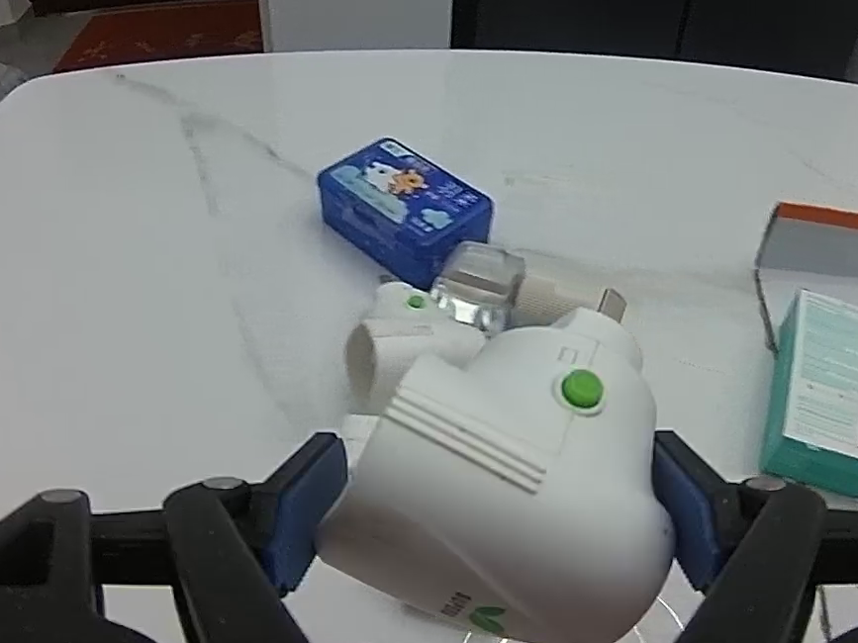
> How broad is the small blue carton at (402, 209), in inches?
Approximately 2.5 in.
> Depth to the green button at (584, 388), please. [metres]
Approximately 0.125 m.
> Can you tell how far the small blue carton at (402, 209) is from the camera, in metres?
Approximately 0.382 m.
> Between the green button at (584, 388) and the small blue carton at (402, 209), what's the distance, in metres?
Approximately 0.271 m.
